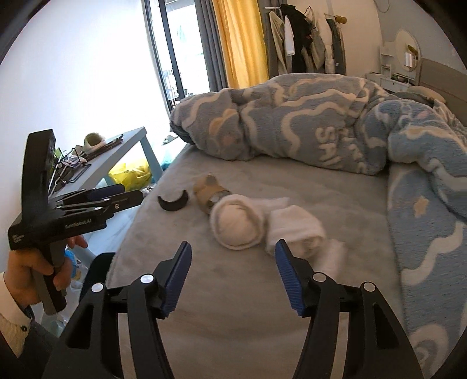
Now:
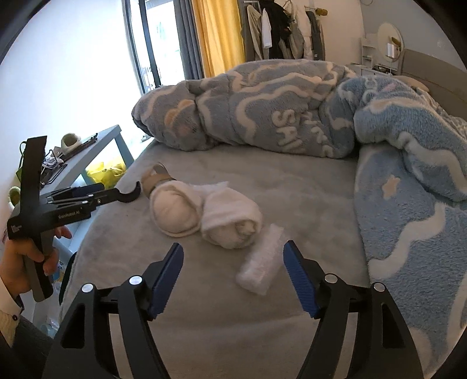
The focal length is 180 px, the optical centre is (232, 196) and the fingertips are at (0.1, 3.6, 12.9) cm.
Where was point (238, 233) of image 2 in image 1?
[305, 247]
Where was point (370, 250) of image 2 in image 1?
[403, 261]
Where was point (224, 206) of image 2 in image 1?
[294, 223]
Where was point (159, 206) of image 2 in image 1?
[225, 221]
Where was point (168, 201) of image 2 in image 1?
[234, 215]
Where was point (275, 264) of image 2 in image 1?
[337, 275]
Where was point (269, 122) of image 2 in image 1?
[312, 137]
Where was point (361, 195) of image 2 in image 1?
[395, 212]
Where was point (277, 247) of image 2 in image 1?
[339, 261]
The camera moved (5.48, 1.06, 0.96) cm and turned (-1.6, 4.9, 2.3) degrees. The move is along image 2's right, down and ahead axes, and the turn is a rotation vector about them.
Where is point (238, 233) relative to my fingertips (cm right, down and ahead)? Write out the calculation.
In image 1: (305, 247)
Lens distortion: too large to triangulate
Depth by eye ~ 16.3 cm
Right of the camera = (x - centre x) * depth / focal length = (238 - 232) * 16.3 / 180 = 0.5 cm
Down from the camera = (y - centre y) * depth / focal length = (233 - 196) * 16.3 / 180 = 3.4 cm
From the fingertips = (right, down, depth) - fingertips = (0.5, 3.4, 16.3) - (0.1, 3.6, 12.9) = (0.4, -0.2, 3.4) cm
If I closed now, would that point be between the fingertips? no
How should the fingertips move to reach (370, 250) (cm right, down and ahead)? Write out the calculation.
In image 1: (403, 261)
Lens distortion: too large to triangulate
Depth by eye ~ 14.3 cm
Right of the camera ~ 14.7 cm
Down from the camera ~ 5.8 cm
From the fingertips = (right, down, depth) - fingertips = (14.7, 5.8, 14.3) - (0.1, 3.6, 12.9) = (14.6, 2.2, 1.4) cm
If I closed now, would that point be between the fingertips? no
